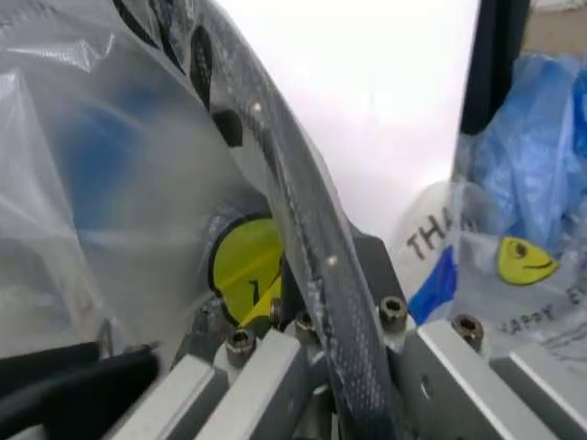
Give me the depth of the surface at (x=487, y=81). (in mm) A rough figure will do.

659 millimeters

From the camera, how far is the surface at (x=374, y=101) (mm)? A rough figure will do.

397 millimeters

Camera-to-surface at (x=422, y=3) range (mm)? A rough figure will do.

366 millimeters

